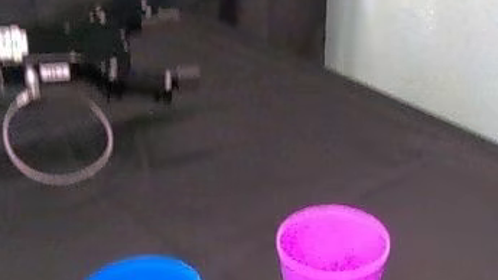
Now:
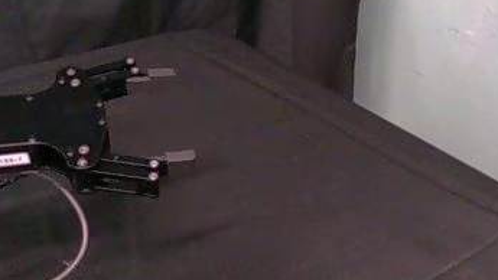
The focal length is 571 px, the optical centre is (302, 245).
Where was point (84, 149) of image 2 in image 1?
[114, 62]
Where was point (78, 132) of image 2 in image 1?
[108, 51]
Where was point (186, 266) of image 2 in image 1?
[188, 175]
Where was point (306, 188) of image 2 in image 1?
[284, 123]
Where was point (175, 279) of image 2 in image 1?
[180, 183]
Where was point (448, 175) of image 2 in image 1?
[401, 114]
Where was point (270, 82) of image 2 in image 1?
[251, 51]
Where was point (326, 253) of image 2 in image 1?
[302, 165]
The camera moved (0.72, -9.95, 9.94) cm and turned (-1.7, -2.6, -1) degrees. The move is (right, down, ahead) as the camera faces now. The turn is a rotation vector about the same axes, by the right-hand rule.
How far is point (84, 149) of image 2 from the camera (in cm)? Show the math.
Same point in image 1: (114, 62)
Lens distortion: small
With the camera's turn undone = (114, 62) rotated by (1.7, 2.6, 1) degrees = (144, 43)
Parallax in y = 43 − 149 = -106 px
Pixels from centre = 43 − 245 = -202 px
Depth = (focal length × move down − pixels from centre × move ahead) ÷ parallax = (571 × (-9.95) − (-202) × 9.94) ÷ (-106) = (-5681.45 − (-2007.88)) ÷ (-106) = -3673.57 ÷ (-106) = 34.7 cm
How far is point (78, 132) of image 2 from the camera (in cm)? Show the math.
Same point in image 1: (108, 51)
Lens distortion: small
With the camera's turn undone = (108, 51) rotated by (1.7, 2.6, 1) degrees = (138, 32)
Parallax in y = 32 − 132 = -100 px
Pixels from centre = 32 − 245 = -213 px
Depth = (focal length × move down − pixels from centre × move ahead) ÷ parallax = (571 × (-9.95) − (-213) × 9.94) ÷ (-100) = (-5681.45 − (-2117.22)) ÷ (-100) = -3564.23 ÷ (-100) = 35.6 cm
